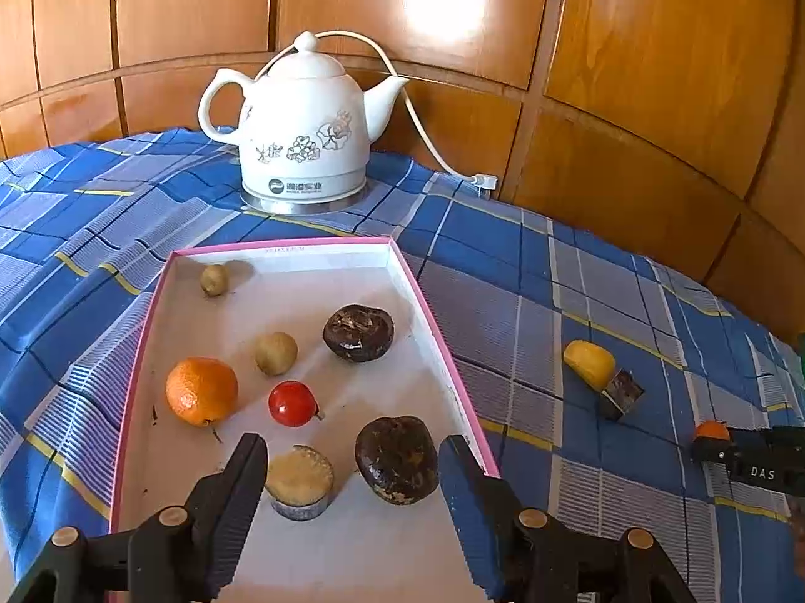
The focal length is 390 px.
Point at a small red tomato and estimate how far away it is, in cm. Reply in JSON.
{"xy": [293, 405], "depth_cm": 20.5}
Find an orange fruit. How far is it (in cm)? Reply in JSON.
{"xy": [202, 388], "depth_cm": 19.0}
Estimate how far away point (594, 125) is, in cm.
37.8
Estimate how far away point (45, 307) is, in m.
0.271
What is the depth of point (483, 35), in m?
0.356
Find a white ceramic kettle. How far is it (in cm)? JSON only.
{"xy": [307, 129], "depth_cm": 33.5}
